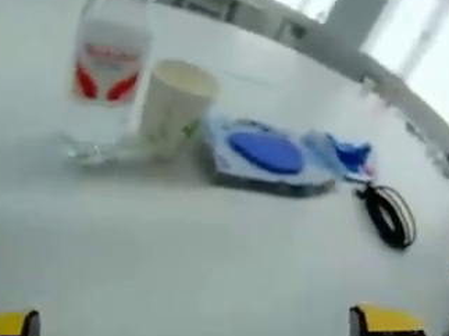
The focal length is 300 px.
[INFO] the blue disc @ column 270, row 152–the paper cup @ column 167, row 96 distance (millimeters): 167
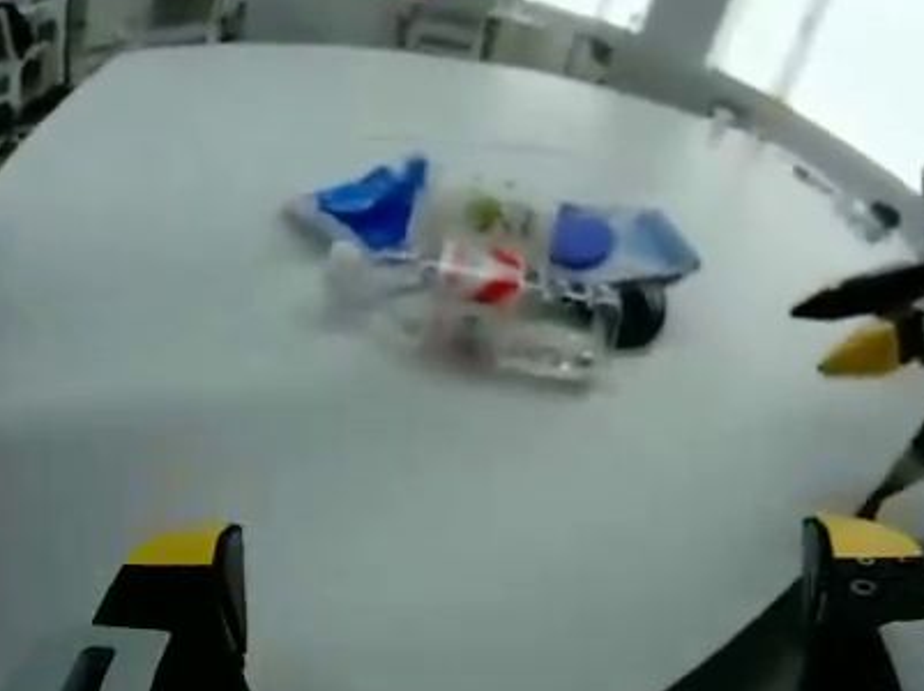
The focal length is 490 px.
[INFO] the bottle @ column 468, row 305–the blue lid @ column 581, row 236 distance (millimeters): 152
